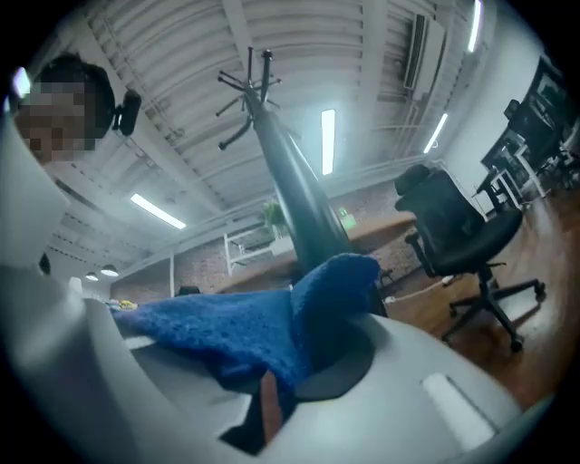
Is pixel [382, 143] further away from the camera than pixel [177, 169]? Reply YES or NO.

YES

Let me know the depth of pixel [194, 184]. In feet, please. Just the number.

6.9

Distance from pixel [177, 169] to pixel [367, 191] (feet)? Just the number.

13.4

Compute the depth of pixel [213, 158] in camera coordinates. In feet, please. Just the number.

6.8

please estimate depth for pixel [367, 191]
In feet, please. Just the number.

10.7

